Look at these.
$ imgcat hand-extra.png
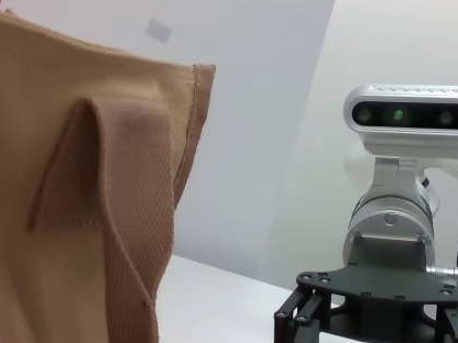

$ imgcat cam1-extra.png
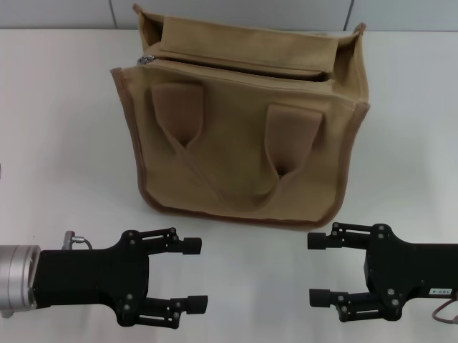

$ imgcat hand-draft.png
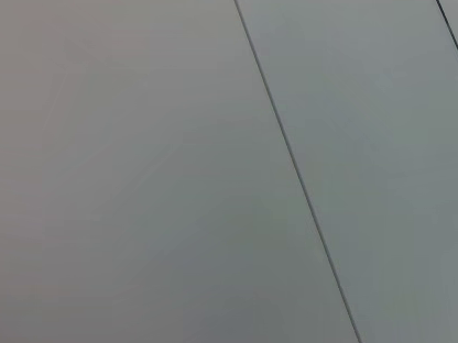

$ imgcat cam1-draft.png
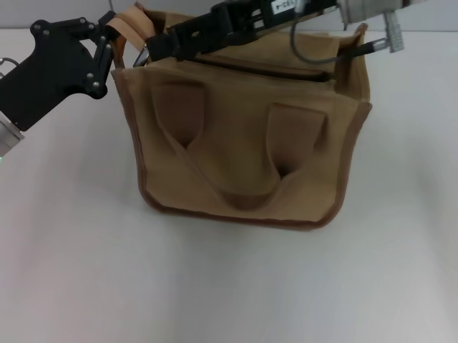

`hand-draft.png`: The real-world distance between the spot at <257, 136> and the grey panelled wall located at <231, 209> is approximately 8.1 centimetres.
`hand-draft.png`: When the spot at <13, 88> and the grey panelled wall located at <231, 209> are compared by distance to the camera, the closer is the spot at <13, 88>.
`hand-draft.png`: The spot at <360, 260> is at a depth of 59.7 centimetres.
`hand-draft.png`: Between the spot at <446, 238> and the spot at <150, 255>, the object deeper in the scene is the spot at <446, 238>.
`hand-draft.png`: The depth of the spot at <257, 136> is 57.2 centimetres.
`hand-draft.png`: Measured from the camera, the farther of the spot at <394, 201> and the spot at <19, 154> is the spot at <394, 201>.
